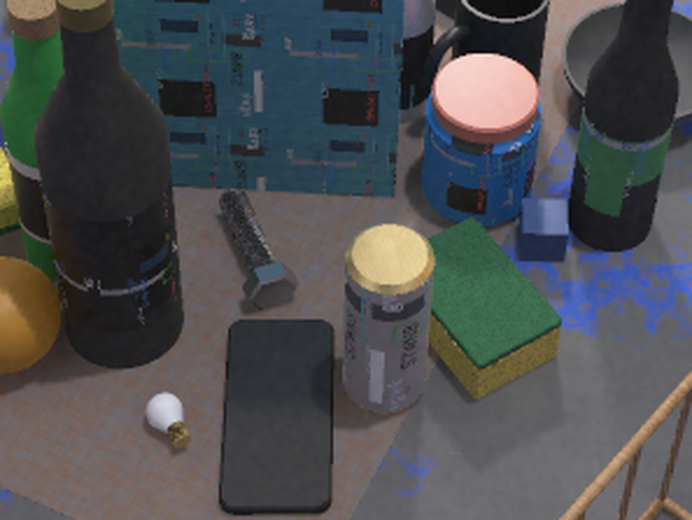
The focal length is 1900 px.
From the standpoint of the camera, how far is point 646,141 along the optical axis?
3.977 ft

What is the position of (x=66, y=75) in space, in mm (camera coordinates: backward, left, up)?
(-1067, 155, 102)

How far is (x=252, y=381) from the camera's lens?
1226mm

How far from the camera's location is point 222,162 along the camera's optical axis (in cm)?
131.0

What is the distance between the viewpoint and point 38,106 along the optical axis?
1.160 meters

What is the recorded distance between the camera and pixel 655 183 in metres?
1.259

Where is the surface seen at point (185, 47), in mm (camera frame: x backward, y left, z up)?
(-1223, 103, 136)

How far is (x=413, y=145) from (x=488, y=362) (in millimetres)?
222

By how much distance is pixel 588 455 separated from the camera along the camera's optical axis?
1203 mm

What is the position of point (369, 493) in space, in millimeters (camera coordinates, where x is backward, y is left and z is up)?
(-1187, -15, -143)

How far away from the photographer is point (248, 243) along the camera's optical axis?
1.275 m

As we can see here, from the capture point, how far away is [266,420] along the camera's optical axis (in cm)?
120.8

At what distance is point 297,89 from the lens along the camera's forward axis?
1.248 meters
